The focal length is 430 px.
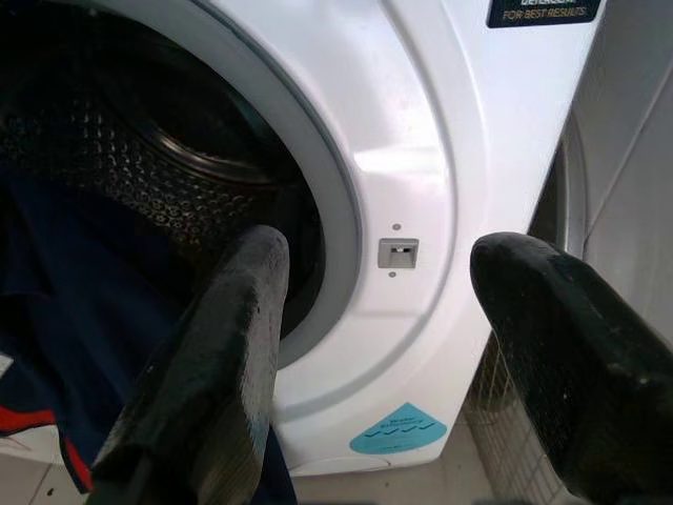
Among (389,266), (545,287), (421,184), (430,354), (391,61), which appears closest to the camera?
(545,287)

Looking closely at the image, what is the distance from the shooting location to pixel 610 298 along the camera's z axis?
0.06m

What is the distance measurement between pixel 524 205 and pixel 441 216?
1.76 inches

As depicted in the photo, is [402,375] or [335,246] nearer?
[335,246]

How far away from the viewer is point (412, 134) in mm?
209

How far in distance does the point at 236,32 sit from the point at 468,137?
0.12 m

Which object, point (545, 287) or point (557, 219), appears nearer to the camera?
point (545, 287)

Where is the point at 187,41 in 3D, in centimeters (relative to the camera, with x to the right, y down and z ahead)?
(-7.1, -9.5, 20.0)

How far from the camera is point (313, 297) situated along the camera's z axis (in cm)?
31.1

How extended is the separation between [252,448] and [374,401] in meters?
0.32

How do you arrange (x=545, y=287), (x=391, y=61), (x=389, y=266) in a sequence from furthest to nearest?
1. (x=389, y=266)
2. (x=391, y=61)
3. (x=545, y=287)

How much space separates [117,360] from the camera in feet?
0.90

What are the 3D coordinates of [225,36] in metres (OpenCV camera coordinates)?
(-0.050, -0.093, 0.190)

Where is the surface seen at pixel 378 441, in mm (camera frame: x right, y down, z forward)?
(41, 196, 418)

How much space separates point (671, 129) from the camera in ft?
0.86

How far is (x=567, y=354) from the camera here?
6.3 cm

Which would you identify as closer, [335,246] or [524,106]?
[524,106]

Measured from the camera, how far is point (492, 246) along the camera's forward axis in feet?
0.29

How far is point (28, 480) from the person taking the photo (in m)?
0.57

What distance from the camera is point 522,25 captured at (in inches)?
6.84

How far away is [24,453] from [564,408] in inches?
24.19

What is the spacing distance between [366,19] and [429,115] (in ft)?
0.17

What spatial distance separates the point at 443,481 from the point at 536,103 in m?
0.50
